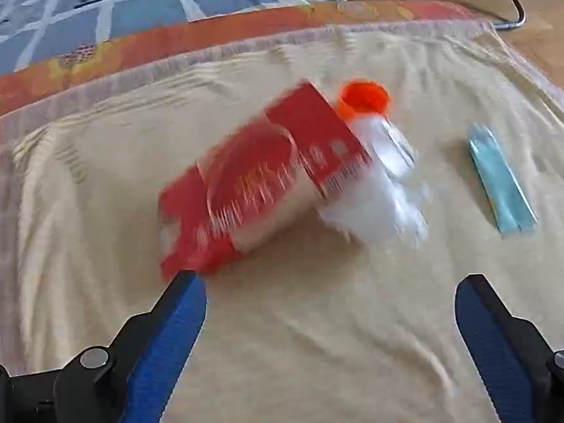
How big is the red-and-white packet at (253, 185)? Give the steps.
Physical span ≈ 14.4 cm
Opposite edges: (164, 254), (341, 119)
Span in the image = √((341 − 164)² + (254 − 119)²) = 223 px
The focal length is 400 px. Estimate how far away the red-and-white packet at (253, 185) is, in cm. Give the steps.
Depth = focal length × physical span ÷ span in the image = 400 × 14.4 ÷ 223 = 25.8 cm
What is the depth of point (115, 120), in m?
0.34
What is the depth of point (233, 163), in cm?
24.9
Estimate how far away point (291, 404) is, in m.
0.20
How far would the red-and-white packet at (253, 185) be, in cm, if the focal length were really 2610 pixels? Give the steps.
Depth = focal length × physical span ÷ span in the image = 2610 × 14.4 ÷ 223 = 168.5 cm
